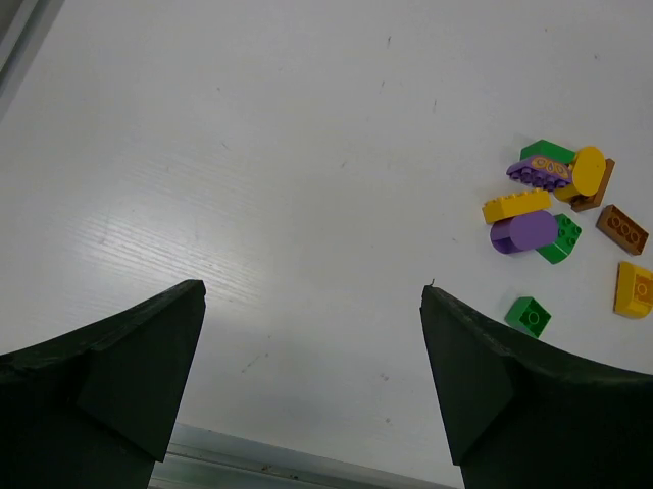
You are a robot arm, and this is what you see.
1. Does the claw lie to the right of the yellow brick at (508, 206) here?
A: Yes
B: No
B
2. From the wrist camera's view, toward which side should the purple brick at (534, 229) be moved to get in line with the gripper?
A: left
B: right
A
